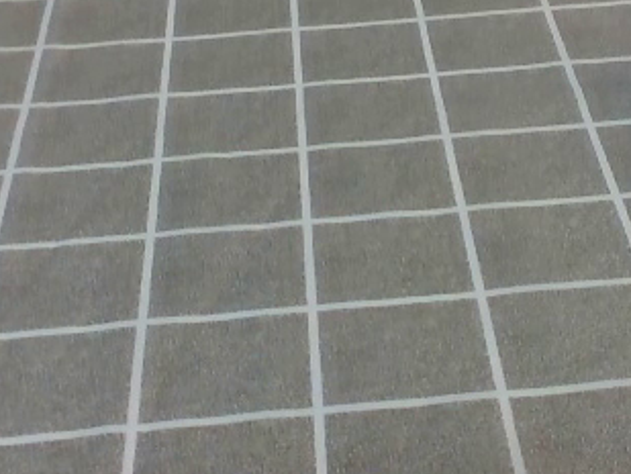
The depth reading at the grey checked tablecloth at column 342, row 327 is 37.0 centimetres.
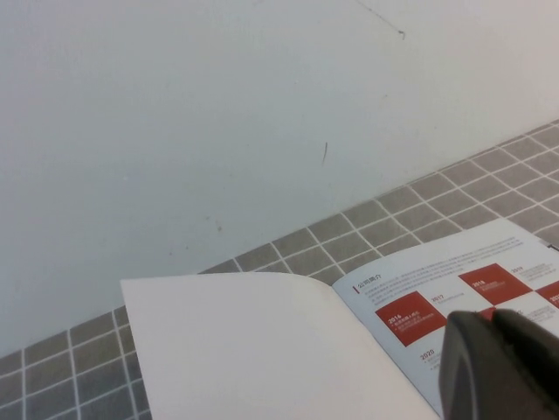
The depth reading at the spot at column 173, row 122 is 48.7 centimetres.
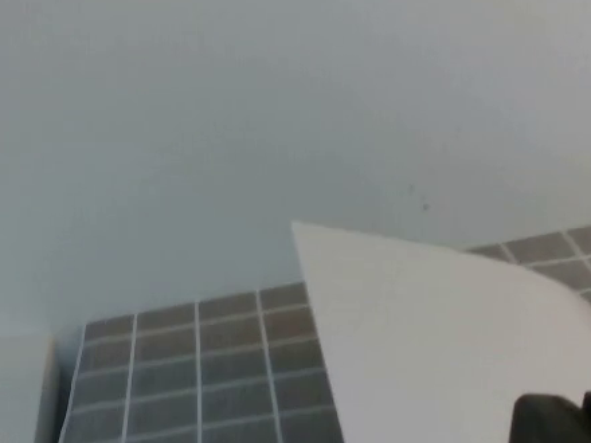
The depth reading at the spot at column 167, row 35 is 46.5 centimetres.
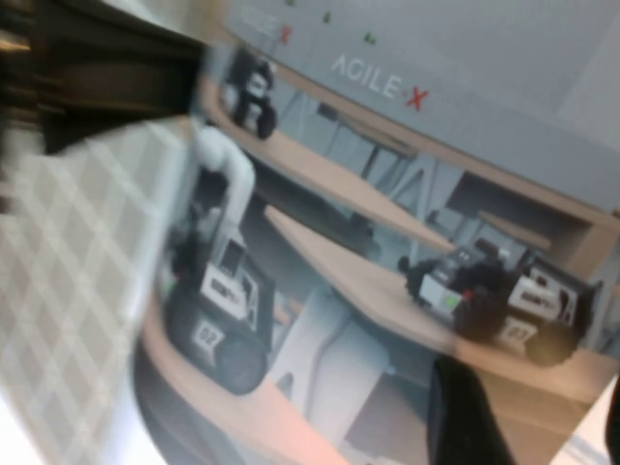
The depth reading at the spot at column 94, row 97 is 20.7 centimetres.
